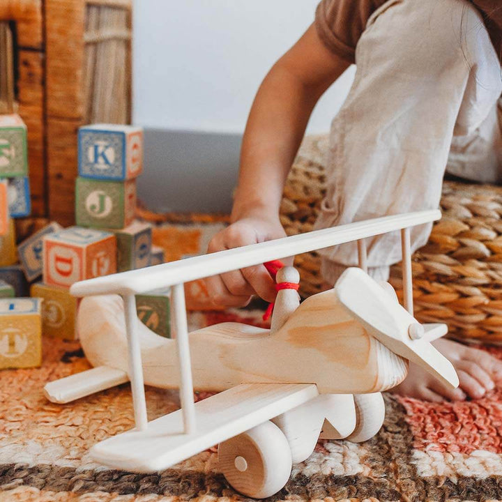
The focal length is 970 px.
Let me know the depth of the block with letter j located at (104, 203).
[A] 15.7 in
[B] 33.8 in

B

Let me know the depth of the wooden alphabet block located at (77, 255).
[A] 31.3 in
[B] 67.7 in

A

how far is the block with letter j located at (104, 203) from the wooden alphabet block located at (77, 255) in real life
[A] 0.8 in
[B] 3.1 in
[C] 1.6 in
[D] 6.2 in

B

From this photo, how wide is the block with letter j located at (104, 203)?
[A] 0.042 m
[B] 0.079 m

A

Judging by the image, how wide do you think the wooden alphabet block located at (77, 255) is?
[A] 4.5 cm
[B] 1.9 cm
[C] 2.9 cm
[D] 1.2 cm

A

